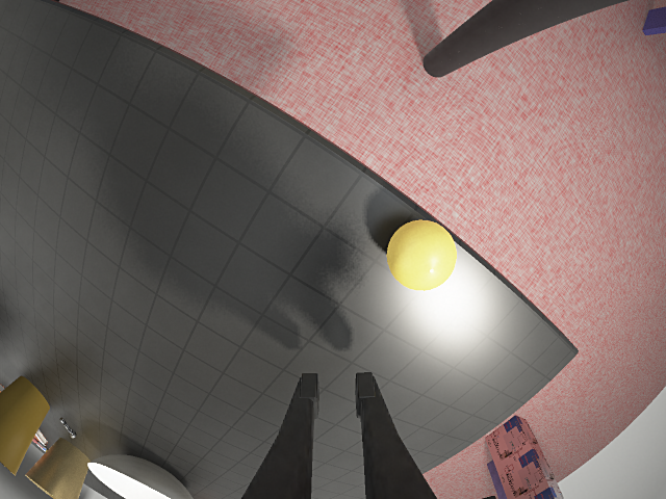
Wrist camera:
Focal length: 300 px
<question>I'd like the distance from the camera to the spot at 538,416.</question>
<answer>56.2 inches.</answer>
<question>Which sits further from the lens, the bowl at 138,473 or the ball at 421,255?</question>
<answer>The bowl.</answer>
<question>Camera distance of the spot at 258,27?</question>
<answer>28.8 inches.</answer>
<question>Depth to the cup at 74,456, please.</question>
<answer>8.6 inches.</answer>
